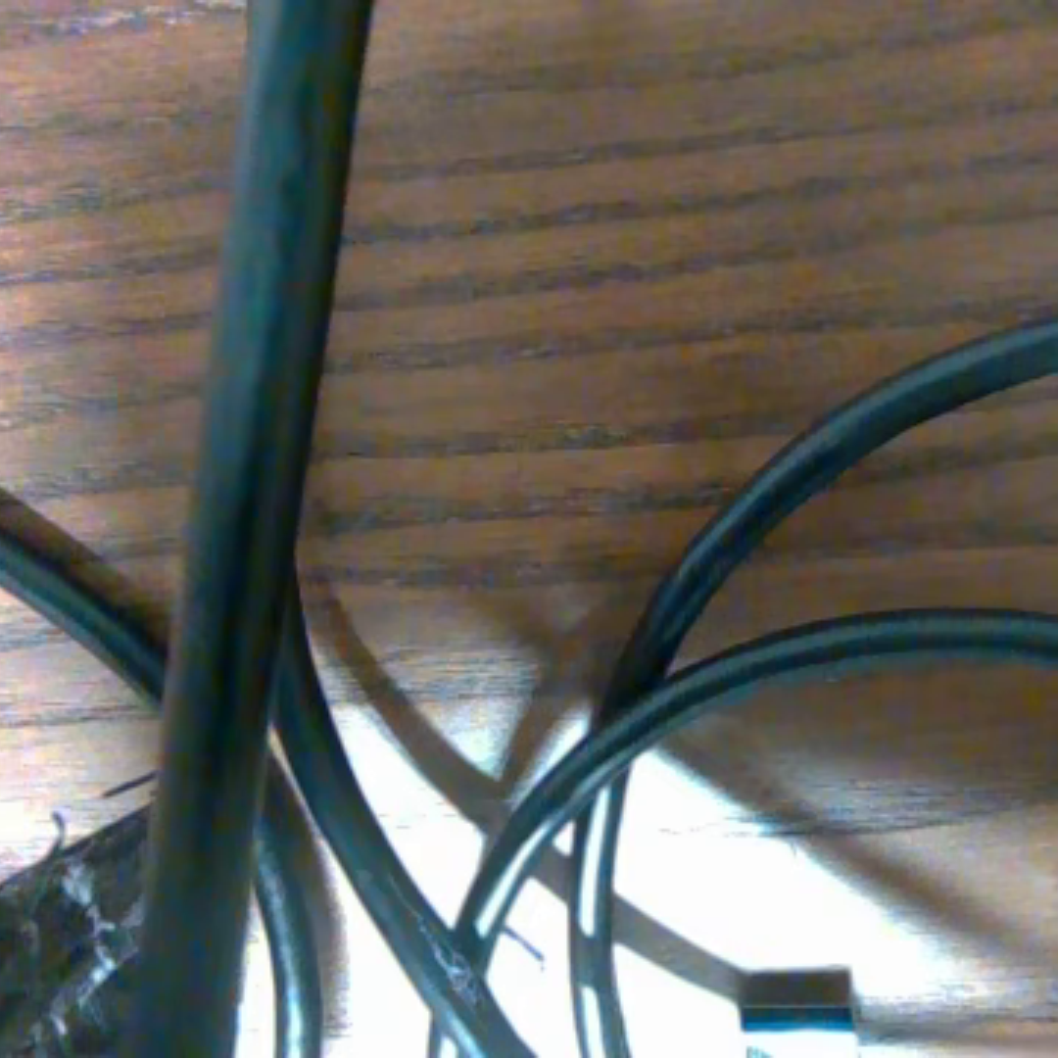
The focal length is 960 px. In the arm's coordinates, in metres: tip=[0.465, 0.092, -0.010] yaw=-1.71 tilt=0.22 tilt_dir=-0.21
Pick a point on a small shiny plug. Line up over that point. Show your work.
Small shiny plug: pixel (803, 1012)
Going straight down, the gripper lands at: (670, 861)
Gap right in the picture ≈ 0.015 m
Gap up in the picture ≈ -0.017 m
Picture right, in the arm's axes = (cos(yaw), sin(yaw)) = (cos(-1.71), sin(-1.71)) = (-0.139, -0.990)
Picture up, in the arm's axes = (-sin(yaw), cos(yaw)) = (0.990, -0.139)
Move = gap right · picture right + gap up · picture up = 0.015 · (-0.139, -0.990) + (-0.017) · (0.990, -0.139) = (-0.019, -0.012) m
Goal = tip + move = (0.465, 0.092) + (-0.019, -0.012) = (0.446, 0.080) m
Length of the move = √((-0.019)² + (-0.012)²) = 0.022 m
Lined up before the move (within 0.02 m)? 0.022 ≥ 0.02, so no
